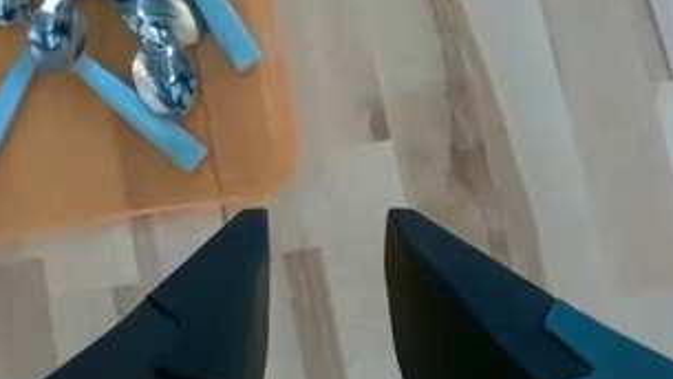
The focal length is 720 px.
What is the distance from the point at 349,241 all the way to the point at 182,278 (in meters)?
0.27

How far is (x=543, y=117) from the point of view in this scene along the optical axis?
36.5 centimetres

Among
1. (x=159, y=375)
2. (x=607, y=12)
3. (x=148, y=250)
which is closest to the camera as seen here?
(x=159, y=375)

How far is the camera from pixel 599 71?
1.210 feet

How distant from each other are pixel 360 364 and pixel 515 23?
0.18 m

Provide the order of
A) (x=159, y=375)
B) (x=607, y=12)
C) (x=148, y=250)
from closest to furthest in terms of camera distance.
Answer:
(x=159, y=375) < (x=148, y=250) < (x=607, y=12)

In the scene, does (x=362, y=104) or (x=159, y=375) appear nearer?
(x=159, y=375)

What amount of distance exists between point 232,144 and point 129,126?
0.169 feet

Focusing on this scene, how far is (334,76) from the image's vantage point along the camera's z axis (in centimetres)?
35.6

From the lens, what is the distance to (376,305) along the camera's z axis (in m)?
0.35

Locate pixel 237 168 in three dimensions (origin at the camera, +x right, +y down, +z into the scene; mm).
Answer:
(-49, -11, 349)

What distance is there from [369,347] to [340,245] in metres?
0.05

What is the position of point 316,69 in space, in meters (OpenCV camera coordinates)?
(-0.010, -0.060, 0.356)

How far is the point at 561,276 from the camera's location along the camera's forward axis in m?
0.36

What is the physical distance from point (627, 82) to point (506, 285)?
320 millimetres

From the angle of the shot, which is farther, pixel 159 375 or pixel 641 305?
pixel 641 305

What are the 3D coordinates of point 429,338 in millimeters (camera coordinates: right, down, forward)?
(11, 18, 92)

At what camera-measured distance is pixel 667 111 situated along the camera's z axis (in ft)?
1.22

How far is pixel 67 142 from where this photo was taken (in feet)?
1.12

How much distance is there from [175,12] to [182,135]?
0.06m

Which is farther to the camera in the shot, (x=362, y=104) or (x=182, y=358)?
(x=362, y=104)

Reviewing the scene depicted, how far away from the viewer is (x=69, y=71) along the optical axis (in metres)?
0.34

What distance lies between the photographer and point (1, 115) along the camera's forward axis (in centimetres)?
33.2
